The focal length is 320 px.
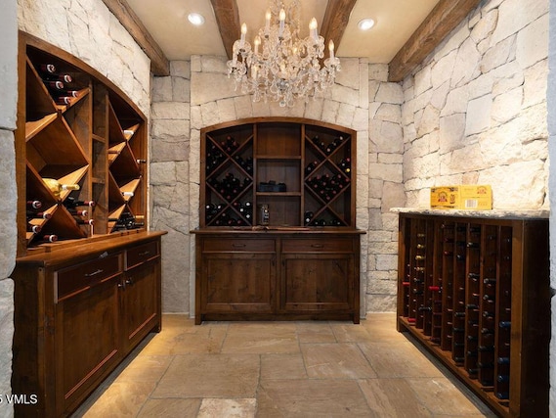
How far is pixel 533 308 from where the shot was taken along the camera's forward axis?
5.03 ft

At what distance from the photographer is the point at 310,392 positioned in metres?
2.02

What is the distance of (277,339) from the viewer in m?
2.83

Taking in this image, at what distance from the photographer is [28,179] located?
1.70m

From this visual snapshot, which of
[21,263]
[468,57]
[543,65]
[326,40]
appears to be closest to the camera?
[21,263]

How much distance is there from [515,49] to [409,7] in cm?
97

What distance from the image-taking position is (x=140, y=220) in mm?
2935

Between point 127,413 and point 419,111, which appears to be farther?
point 419,111

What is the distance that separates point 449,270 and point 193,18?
289 cm

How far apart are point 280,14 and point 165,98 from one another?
2.00 metres

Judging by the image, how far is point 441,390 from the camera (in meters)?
2.05

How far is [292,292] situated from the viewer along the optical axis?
3268mm

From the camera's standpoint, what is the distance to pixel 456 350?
6.95 feet

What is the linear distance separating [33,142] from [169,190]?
1531mm

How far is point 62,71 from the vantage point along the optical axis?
6.85 feet

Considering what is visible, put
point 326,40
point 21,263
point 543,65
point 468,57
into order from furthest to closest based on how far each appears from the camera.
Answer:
point 326,40 > point 468,57 > point 543,65 > point 21,263

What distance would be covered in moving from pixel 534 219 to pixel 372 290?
89.4 inches

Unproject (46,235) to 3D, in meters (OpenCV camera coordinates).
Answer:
(-1.40, 0.16, 1.92)

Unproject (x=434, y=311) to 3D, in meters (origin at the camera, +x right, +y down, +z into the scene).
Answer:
(1.19, 0.78, 2.41)

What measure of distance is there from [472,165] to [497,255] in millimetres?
926

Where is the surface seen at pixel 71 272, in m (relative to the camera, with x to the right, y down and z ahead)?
(-1.10, 0.34, 1.70)

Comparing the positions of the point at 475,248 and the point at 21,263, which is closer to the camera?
the point at 21,263

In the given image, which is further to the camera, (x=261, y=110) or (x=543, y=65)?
(x=261, y=110)
